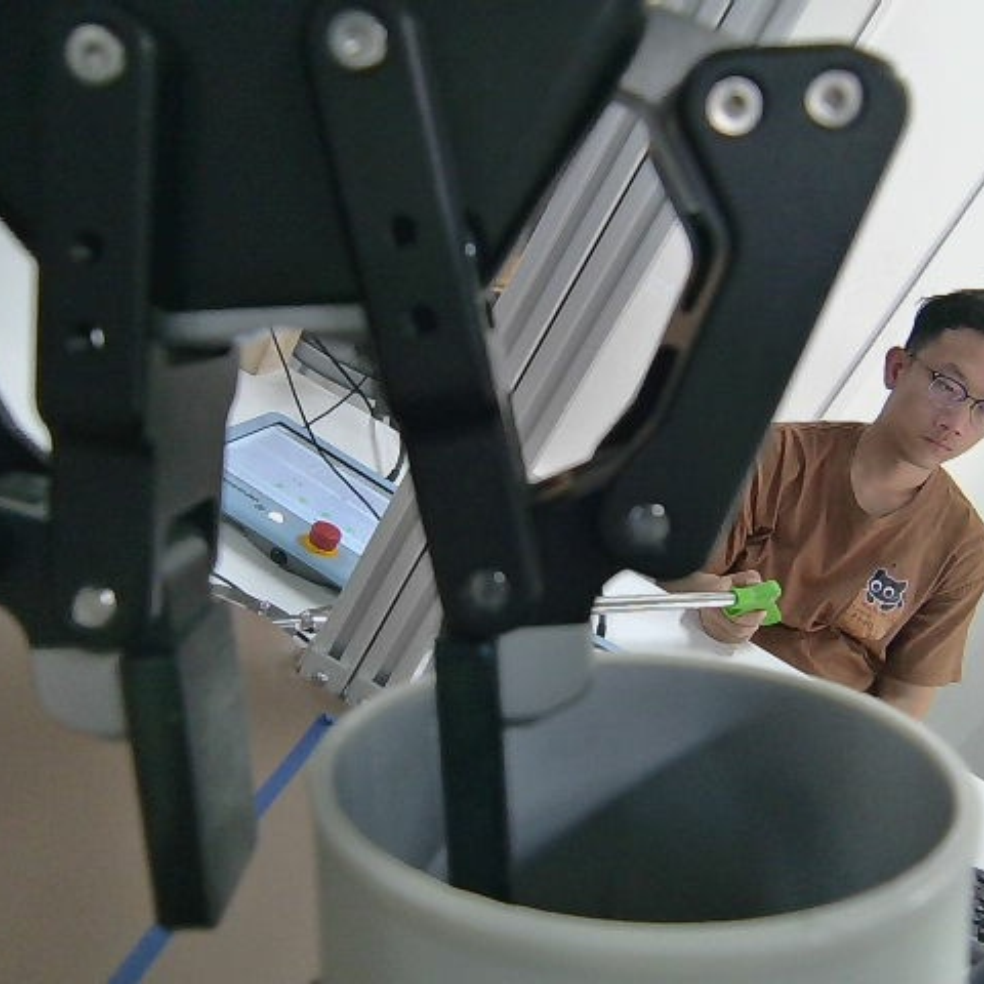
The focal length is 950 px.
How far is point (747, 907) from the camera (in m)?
0.151
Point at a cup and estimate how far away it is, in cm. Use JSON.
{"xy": [724, 821], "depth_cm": 15.4}
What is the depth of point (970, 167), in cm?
219.0
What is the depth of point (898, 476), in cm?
148.2
